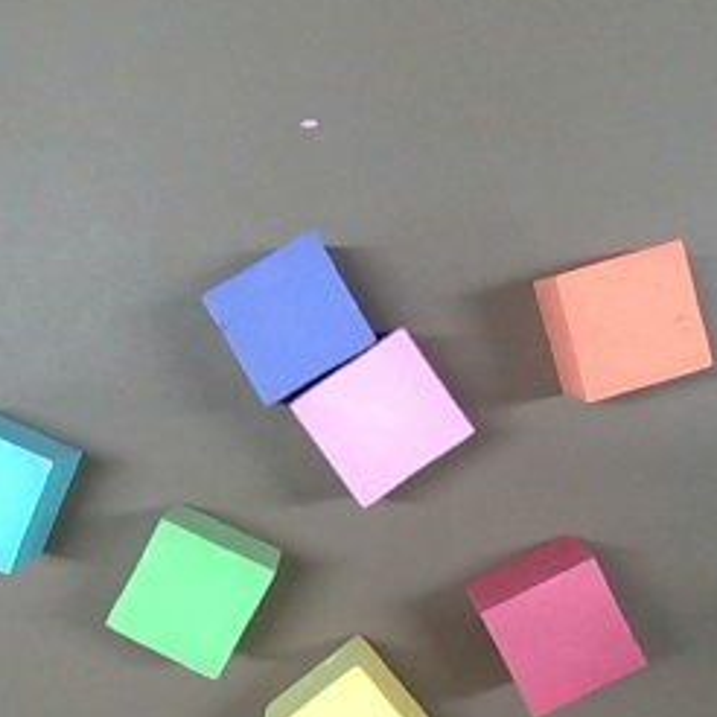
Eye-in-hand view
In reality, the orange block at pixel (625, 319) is 7 centimetres wide.
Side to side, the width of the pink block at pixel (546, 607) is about 6 centimetres.
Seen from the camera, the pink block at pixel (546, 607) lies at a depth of 54 centimetres.
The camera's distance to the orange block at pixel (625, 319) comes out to 52 centimetres.
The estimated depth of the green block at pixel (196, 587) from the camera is 53 centimetres.
